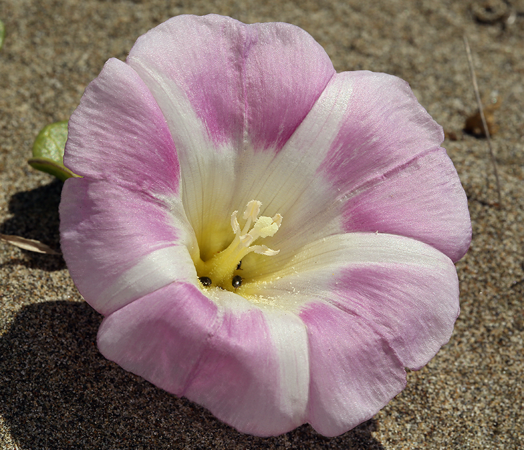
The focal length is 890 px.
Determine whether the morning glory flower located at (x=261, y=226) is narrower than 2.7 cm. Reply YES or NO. NO
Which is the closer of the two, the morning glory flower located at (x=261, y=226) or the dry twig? the morning glory flower
